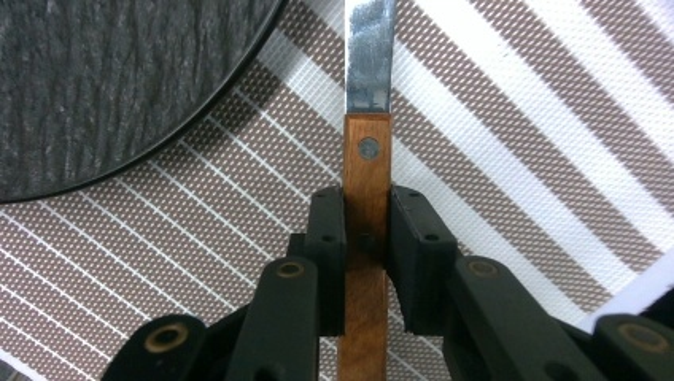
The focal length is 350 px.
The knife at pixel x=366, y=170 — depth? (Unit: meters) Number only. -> 0.092
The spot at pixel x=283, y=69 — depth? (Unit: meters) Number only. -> 0.115
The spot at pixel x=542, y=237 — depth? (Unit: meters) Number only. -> 0.128
